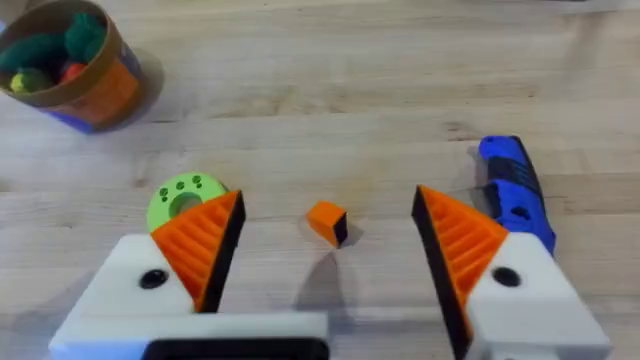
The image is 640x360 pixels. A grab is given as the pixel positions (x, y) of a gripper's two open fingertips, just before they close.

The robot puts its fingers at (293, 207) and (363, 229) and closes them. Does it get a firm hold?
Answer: Yes

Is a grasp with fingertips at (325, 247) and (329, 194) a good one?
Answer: Yes

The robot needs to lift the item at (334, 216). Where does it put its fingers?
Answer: [[312, 236], [341, 201]]

